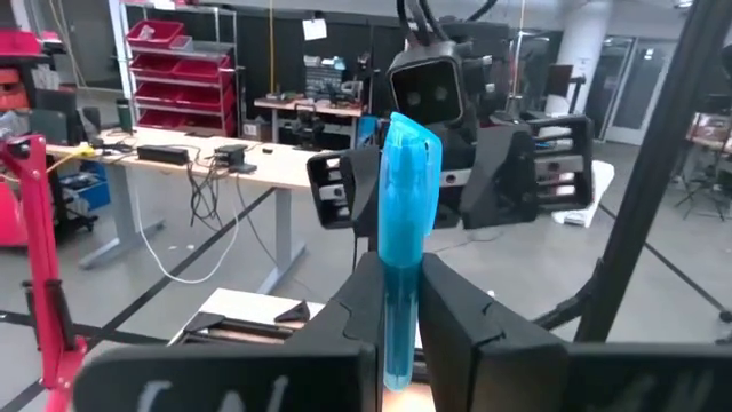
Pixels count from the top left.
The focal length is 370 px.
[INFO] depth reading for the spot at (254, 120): 5.04m.
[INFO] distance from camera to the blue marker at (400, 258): 0.10m.
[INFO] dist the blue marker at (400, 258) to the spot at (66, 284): 2.88m.
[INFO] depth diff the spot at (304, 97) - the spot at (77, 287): 2.65m.
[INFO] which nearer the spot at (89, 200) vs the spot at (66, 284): The spot at (66, 284).
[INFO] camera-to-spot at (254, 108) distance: 5.04m.
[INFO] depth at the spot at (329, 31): 4.85m.
